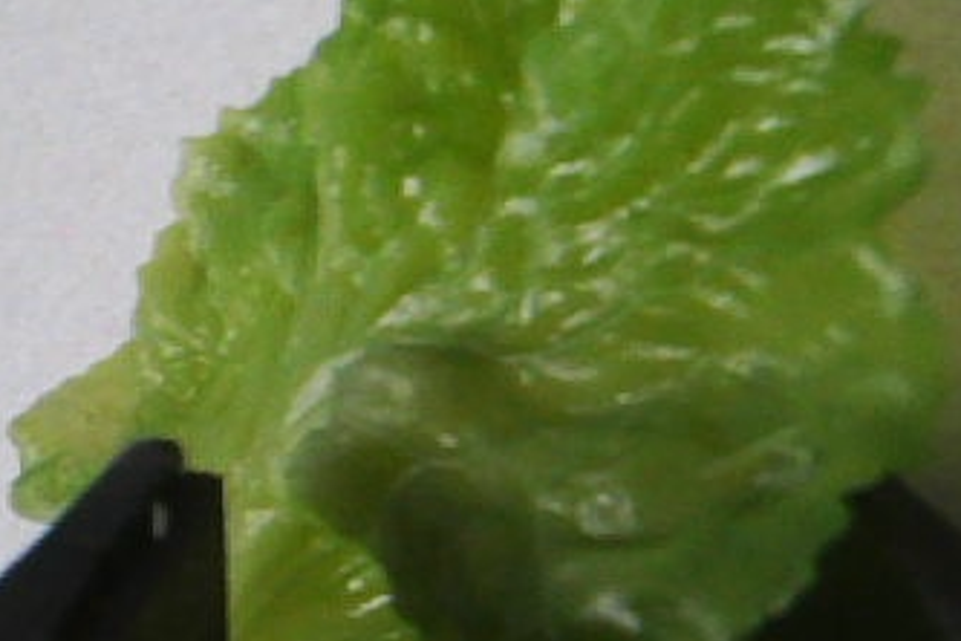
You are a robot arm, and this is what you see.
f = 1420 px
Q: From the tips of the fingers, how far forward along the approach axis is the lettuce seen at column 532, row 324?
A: About 1.5 centimeters along the axis.
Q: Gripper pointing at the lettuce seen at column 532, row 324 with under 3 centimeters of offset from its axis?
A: Yes
